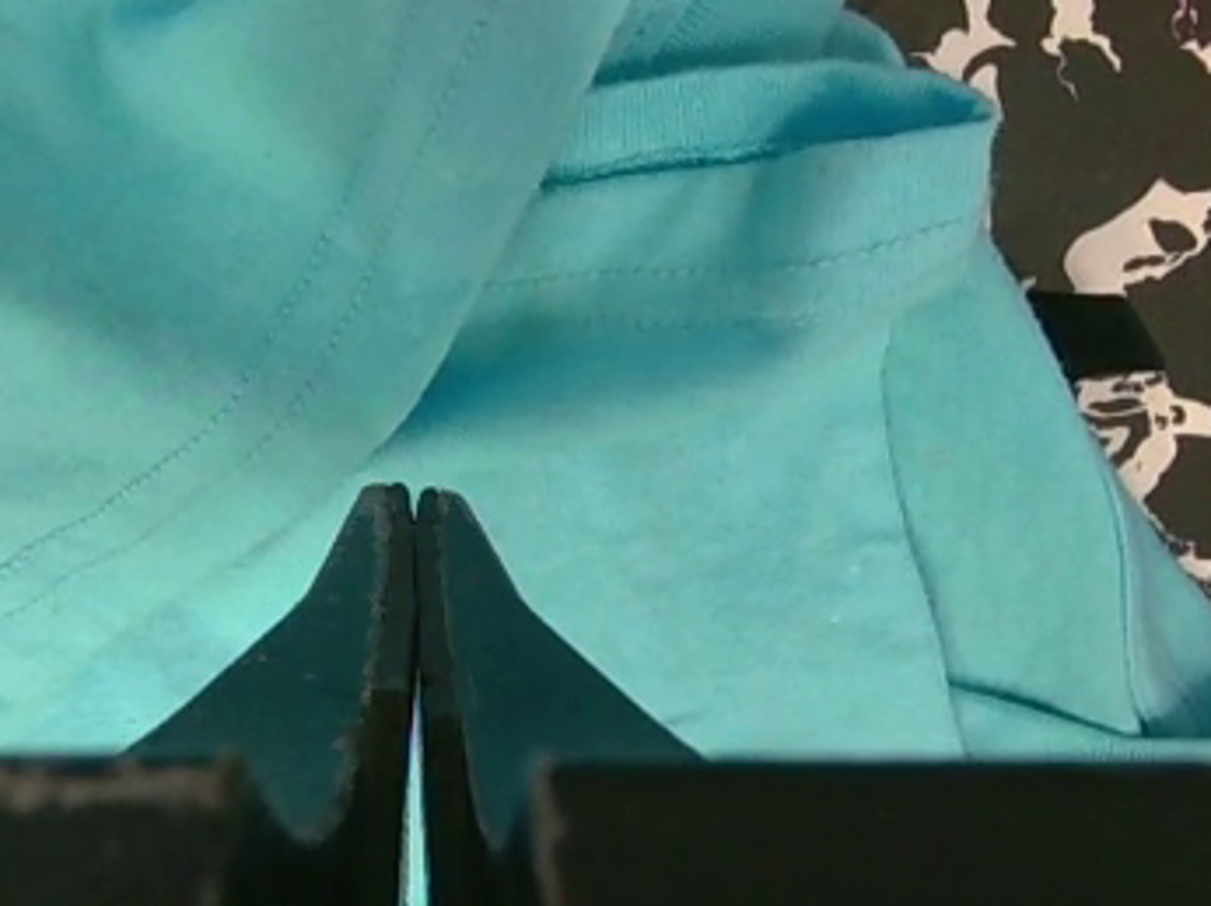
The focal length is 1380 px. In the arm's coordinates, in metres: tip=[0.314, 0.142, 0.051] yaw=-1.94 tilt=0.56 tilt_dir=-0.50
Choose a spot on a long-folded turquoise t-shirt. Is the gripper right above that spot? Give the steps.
Long-folded turquoise t-shirt: pixel (33, 43)
Where the gripper would land: (401, 449)
Offset right in the image ≈ -0.040 m
Offset up in the image ≈ 0.050 m
Image right, in the arm's axes = (cos(yaw), sin(yaw)) = (cos(-1.94), sin(-1.94)) = (-0.361, -0.933)
Image up, in the arm's axes = (-sin(yaw), cos(yaw)) = (0.933, -0.361)
Move = offset right × image right + offset up × image up = -0.040 × (-0.361, -0.933) + 0.050 × (0.933, -0.361) = (0.061, 0.019) m
Target = tip + move = (0.314, 0.142) + (0.061, 0.019) = (0.375, 0.161) m
Distance to move = √(0.061² + 0.019²) = 0.064 m
Lined up (within 0.02 m)? 0.064 ≥ 0.02, so no
